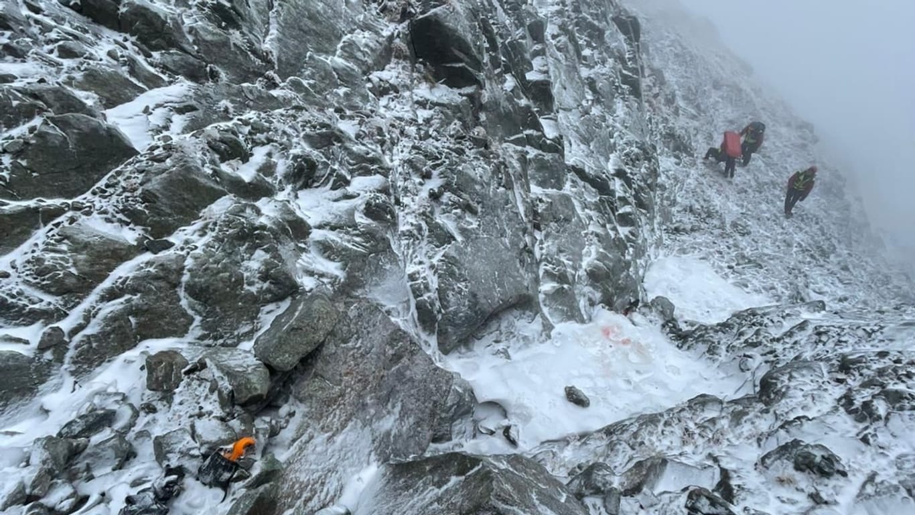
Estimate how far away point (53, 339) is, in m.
4.320
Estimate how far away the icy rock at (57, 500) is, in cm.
349.2
